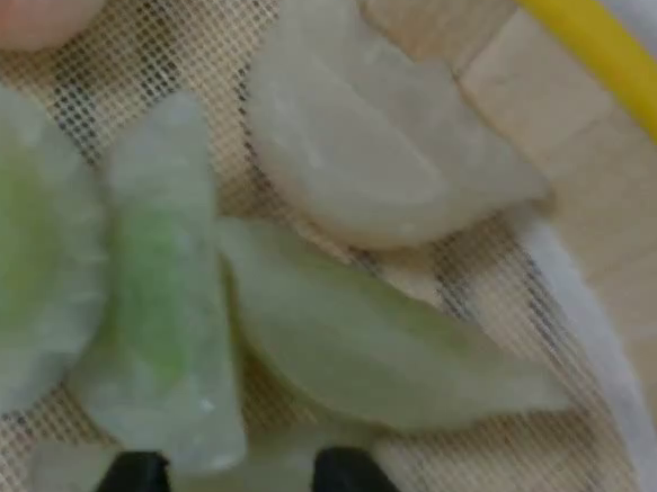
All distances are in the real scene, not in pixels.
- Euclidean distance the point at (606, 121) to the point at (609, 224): 1.5 centimeters
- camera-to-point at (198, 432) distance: 13.3 centimeters
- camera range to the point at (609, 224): 14.9 centimeters
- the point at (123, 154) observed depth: 14.3 centimeters
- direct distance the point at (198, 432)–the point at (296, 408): 1.6 centimeters
